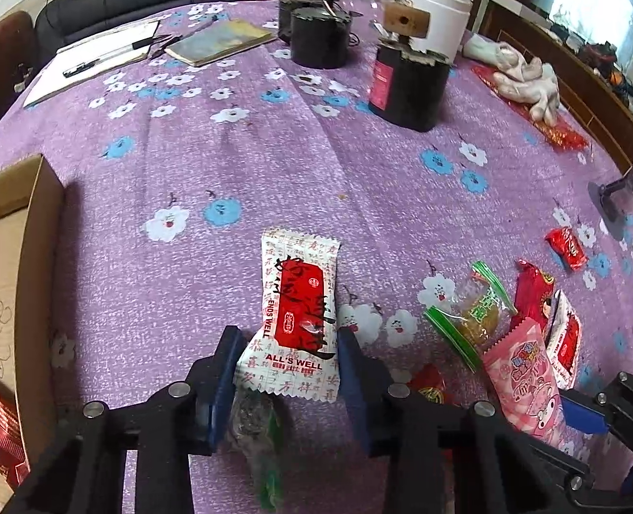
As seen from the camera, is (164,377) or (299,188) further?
(299,188)

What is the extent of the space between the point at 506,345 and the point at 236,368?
116mm

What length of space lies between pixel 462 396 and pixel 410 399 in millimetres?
71

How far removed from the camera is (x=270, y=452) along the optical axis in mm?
102

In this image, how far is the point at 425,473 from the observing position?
49 millimetres

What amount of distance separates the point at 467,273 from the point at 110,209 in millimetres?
215

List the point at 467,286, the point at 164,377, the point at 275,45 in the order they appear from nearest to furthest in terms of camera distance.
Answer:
the point at 164,377 < the point at 467,286 < the point at 275,45

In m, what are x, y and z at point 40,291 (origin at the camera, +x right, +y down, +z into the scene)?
(-0.143, 0.018, 0.102)

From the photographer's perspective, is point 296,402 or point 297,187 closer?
point 296,402

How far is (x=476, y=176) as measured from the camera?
19.1 cm

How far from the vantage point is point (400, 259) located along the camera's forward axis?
0.498 ft

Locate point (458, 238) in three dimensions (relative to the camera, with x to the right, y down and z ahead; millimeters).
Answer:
(87, -11, 164)

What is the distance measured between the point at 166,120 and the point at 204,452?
217mm

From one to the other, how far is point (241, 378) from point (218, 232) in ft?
0.261

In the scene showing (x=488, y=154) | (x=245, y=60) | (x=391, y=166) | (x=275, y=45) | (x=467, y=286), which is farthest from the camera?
(x=275, y=45)

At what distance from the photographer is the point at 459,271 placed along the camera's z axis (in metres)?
0.154

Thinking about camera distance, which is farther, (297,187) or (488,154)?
(488,154)

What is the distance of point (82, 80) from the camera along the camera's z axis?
21.8 centimetres

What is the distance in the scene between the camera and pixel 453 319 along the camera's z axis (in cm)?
13.0

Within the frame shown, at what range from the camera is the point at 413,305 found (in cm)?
14.2

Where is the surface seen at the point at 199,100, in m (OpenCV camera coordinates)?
(-0.092, -0.127, 0.199)

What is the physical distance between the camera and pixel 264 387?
0.094 m

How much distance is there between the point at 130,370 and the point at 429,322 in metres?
0.147
